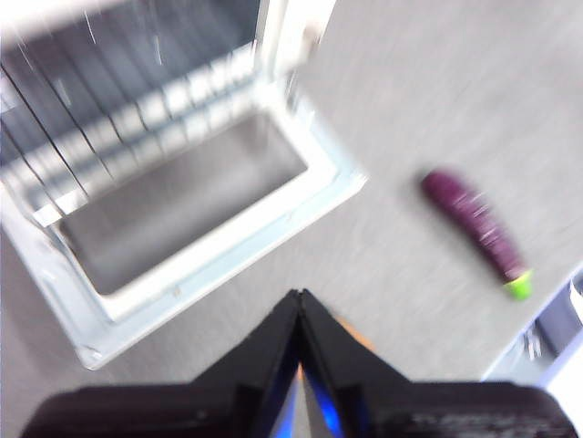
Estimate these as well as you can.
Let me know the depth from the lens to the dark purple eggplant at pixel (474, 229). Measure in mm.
The depth is 455 mm.

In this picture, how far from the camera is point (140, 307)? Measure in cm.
I'd say 34.3 cm.

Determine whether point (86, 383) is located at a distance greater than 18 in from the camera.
Nope

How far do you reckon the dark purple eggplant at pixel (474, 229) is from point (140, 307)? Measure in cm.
About 34.7 cm.

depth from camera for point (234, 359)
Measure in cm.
Looks like 8.7 cm.

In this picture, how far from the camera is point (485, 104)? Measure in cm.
Roughly 53.5 cm.

